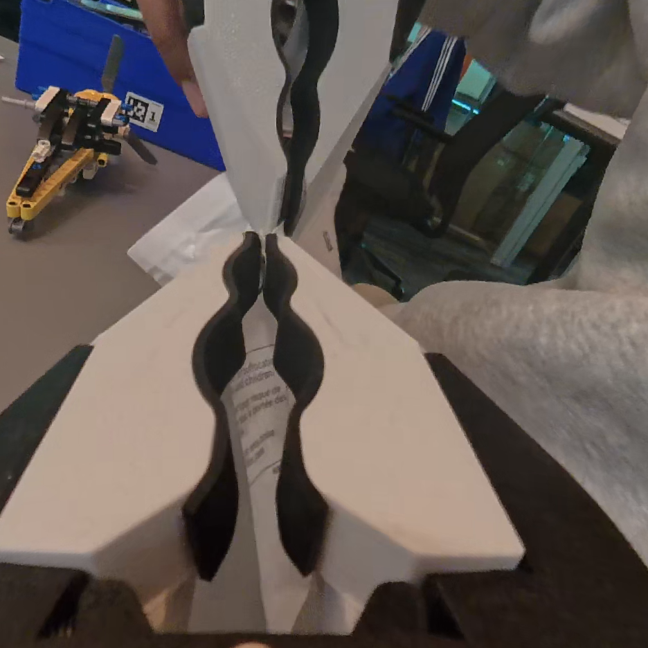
The depth of pixel (56, 351) is 0.254 m.
Checking pixel (552, 320) against pixel (421, 176), the farther from the camera turns out to be pixel (421, 176).
From the camera's viewpoint, the closer of pixel (16, 579) and pixel (532, 374) is pixel (16, 579).
Between pixel (255, 392) and pixel (422, 567), the one closer to the camera is pixel (422, 567).
The distance separating pixel (16, 579) and pixel (532, 374) is roughly 0.202 m.
The direct distance between pixel (56, 351) and pixel (255, 392) works out to 0.135 m.
